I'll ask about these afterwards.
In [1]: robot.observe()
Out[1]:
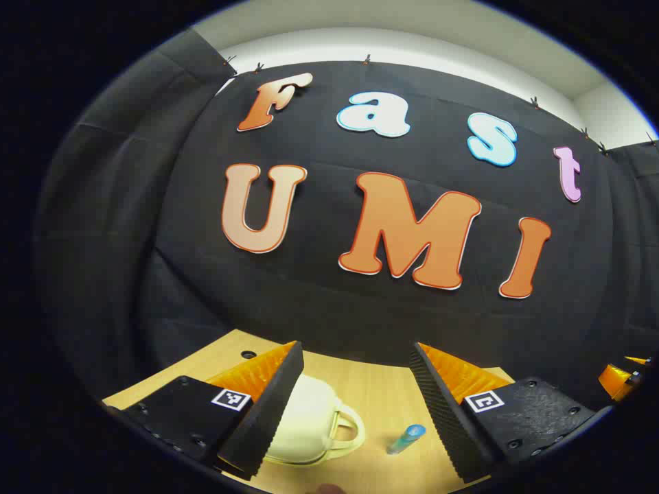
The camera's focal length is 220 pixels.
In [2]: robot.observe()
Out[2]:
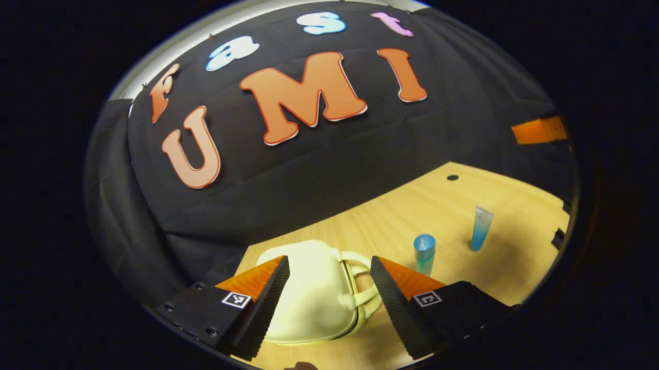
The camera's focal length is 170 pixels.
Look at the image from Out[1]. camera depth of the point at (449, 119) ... 54.5 cm
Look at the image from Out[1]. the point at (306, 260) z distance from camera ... 67.0 cm
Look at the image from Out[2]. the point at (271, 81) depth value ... 42.8 cm
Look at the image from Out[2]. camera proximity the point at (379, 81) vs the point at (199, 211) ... The point at (379, 81)
